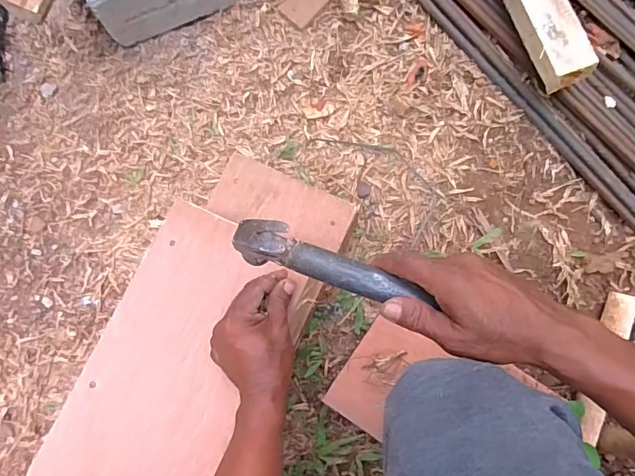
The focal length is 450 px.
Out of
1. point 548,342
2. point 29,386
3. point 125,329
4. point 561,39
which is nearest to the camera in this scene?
point 548,342

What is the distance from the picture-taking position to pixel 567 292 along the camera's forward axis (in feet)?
2.06

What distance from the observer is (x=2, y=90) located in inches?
30.21

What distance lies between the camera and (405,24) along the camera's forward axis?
0.73m

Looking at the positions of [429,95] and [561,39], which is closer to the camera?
[561,39]

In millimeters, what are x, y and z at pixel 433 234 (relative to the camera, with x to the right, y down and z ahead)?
(169, -5, 642)

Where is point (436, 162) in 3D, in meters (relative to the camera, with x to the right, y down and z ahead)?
(0.179, -0.112, 0.669)

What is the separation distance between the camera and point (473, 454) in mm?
238

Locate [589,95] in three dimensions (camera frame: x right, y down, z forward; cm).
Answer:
(40.7, -21.1, 65.8)

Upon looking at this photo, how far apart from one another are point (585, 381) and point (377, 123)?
1.636 ft

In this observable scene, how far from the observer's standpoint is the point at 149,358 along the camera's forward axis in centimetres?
50.2

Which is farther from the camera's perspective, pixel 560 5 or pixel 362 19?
pixel 362 19

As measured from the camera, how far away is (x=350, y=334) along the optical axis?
623 mm

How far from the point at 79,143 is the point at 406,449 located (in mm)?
683

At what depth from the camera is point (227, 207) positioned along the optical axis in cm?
60.9

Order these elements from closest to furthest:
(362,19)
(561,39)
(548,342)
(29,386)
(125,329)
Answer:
(548,342) → (125,329) → (561,39) → (29,386) → (362,19)

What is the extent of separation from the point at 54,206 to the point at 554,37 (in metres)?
0.76

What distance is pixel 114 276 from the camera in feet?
2.23

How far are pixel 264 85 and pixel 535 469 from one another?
651 millimetres

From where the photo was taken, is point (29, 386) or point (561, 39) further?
point (29, 386)

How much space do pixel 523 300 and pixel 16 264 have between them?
708 mm

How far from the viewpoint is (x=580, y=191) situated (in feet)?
2.13

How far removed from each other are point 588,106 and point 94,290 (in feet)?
2.56
